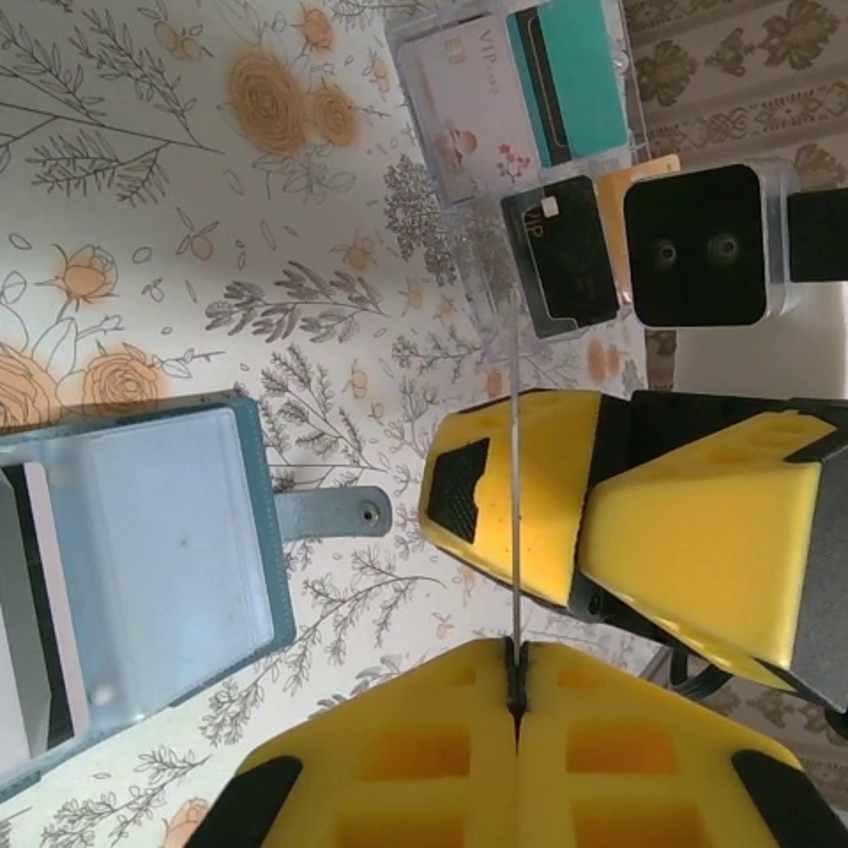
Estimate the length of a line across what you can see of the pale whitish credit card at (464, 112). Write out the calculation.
Physical size ≈ 5.7 cm
Opposite edges: (424, 124), (522, 95)
Apparent size = √((522 − 424)² + (124 − 95)²) = 102 px
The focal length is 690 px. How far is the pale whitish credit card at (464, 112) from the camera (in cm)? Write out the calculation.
Depth = focal length × physical size / apparent size = 690 × 5.7 / 102 = 38.6 cm
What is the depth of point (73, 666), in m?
0.21
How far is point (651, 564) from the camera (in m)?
0.11
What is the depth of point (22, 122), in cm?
21.1
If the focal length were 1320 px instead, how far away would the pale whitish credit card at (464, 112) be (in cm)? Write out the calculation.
Depth = focal length × physical size / apparent size = 1320 × 5.7 / 102 = 73.8 cm
